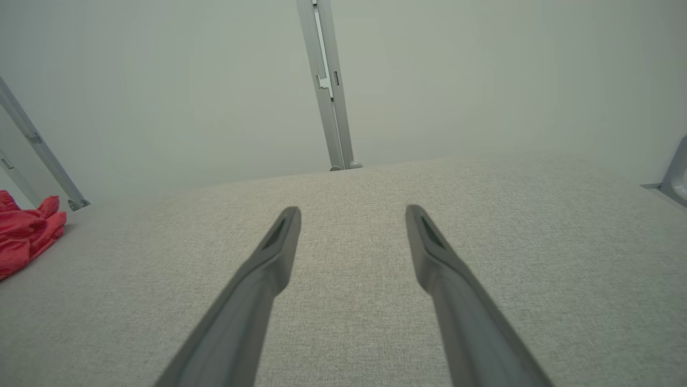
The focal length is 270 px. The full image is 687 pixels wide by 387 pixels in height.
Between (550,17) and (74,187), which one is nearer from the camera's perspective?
(550,17)

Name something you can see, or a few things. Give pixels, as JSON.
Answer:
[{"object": "garment", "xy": [24, 234]}]

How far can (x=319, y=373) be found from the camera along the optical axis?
0.192 metres

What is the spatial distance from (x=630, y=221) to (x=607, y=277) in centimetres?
10.4

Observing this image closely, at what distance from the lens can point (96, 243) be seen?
387mm

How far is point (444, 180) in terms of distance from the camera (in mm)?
383

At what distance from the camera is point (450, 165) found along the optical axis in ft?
1.386

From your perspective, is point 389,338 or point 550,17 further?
point 550,17

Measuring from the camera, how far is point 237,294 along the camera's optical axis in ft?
0.233

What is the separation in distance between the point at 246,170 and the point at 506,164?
67.4 centimetres

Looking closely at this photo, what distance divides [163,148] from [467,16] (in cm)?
88.8

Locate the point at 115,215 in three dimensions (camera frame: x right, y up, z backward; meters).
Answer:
(-0.405, -0.041, -0.462)

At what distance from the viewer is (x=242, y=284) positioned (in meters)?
0.074

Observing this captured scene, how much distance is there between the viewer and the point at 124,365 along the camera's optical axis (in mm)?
216

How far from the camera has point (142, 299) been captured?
273mm

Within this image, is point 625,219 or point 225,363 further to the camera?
point 625,219

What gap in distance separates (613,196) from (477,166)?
16.2 cm

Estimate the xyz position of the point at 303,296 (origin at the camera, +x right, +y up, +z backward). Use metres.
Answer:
(-0.036, -0.097, -0.246)
